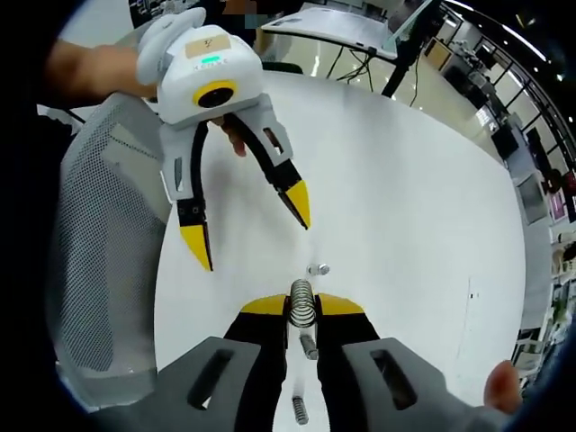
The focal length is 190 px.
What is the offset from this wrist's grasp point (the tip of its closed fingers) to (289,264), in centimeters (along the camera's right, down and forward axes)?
(-1.1, 0.2, 11.2)

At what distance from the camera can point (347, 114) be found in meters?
0.345

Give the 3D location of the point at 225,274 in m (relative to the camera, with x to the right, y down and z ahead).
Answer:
(-0.088, 0.078, 0.223)

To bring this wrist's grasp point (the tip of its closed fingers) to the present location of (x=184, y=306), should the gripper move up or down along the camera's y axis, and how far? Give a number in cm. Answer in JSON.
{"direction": "down", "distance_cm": 6.1}

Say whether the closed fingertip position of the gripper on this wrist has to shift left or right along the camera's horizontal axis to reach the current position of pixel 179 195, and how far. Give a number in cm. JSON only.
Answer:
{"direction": "left", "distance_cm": 9.4}

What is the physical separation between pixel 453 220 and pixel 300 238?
327mm

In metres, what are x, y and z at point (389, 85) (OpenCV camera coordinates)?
(0.291, -0.394, 0.439)

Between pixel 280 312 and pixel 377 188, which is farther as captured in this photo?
pixel 377 188

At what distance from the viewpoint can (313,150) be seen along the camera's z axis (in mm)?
301

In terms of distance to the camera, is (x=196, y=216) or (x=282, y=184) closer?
(x=196, y=216)

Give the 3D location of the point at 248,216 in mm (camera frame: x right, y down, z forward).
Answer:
(-62, 4, 252)

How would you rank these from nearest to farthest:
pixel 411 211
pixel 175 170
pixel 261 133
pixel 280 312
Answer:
pixel 280 312 → pixel 175 170 → pixel 261 133 → pixel 411 211

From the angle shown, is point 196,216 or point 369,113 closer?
point 196,216

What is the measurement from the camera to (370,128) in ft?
1.117

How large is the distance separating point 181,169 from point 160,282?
181 millimetres

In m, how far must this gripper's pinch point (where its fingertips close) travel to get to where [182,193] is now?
0.120

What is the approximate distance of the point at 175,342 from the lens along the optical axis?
17.9 cm

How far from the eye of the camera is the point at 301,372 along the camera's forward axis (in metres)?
0.188

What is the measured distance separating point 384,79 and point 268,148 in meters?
2.391

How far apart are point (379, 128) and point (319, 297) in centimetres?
36.9

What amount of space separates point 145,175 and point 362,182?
34.1 centimetres

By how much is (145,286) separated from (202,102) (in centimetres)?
28.3

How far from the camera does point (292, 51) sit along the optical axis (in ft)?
5.765

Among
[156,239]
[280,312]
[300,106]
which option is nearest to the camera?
[280,312]

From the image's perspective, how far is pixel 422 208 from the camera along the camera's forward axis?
293 mm

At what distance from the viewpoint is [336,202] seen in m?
0.274

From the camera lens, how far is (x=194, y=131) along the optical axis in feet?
0.402
